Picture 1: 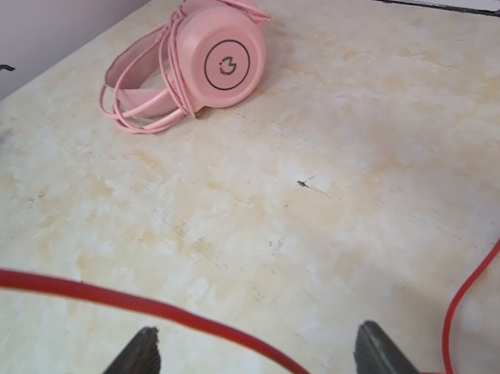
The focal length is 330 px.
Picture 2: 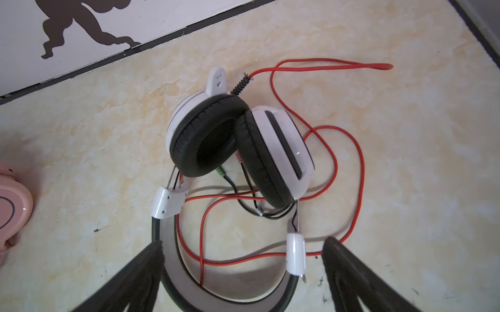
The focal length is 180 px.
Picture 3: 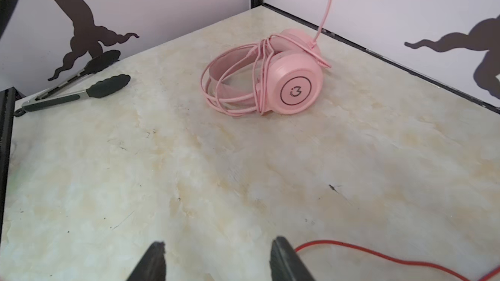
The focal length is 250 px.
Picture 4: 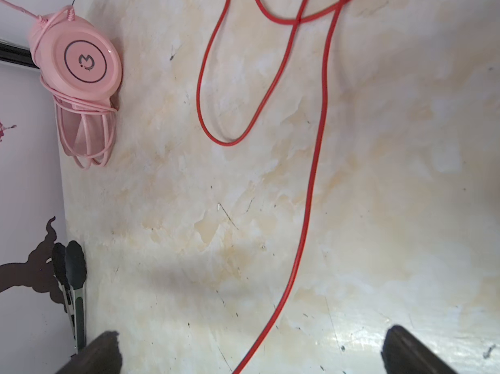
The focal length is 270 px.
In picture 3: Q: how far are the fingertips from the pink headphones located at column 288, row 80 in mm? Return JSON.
{"result_mm": 328}

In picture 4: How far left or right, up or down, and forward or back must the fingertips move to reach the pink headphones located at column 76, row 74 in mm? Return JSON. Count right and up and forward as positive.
{"right_mm": -232, "up_mm": 49, "forward_mm": 334}

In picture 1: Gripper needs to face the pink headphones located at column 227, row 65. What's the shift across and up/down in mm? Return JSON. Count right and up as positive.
{"right_mm": -26, "up_mm": 12}

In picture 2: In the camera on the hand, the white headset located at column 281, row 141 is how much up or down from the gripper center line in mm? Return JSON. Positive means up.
{"up_mm": 28}

